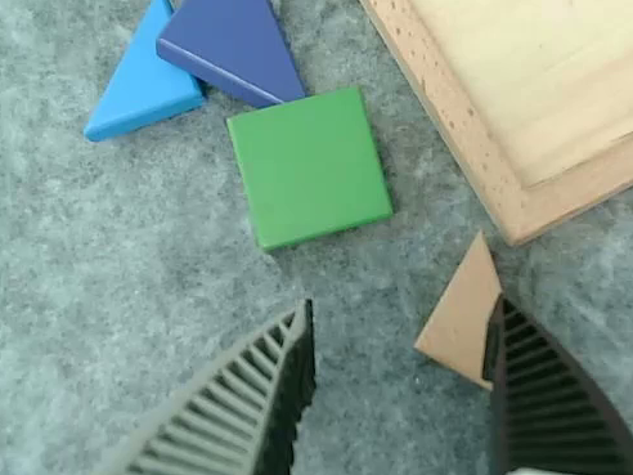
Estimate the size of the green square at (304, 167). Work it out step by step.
True span ≈ 3.0 cm
Edge pixels: (244, 184), (375, 149)
Span in the image = √((375 − 244)² + (184 − 149)²) = 136 px
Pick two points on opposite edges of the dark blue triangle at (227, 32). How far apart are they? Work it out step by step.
True span ≈ 2.9 cm
Edge pixels: (164, 59), (272, 14)
Span in the image = √((272 − 164)² + (59 − 14)²) = 117 px
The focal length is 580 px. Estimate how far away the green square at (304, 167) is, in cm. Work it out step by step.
Distance = focal length × true span / span in the image = 580 × 3.0 / 136 = 12.8 cm
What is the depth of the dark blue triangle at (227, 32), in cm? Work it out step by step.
Distance = focal length × true span / span in the image = 580 × 2.9 / 117 = 14.4 cm
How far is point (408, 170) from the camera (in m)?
0.148
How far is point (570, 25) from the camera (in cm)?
14.8
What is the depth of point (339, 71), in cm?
15.5
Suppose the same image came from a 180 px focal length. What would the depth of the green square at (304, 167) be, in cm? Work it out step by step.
Distance = focal length × true span / span in the image = 180 × 3.0 / 136 = 4.0 cm
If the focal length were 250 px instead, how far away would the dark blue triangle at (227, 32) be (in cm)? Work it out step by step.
Distance = focal length × true span / span in the image = 250 × 2.9 / 117 = 6.2 cm
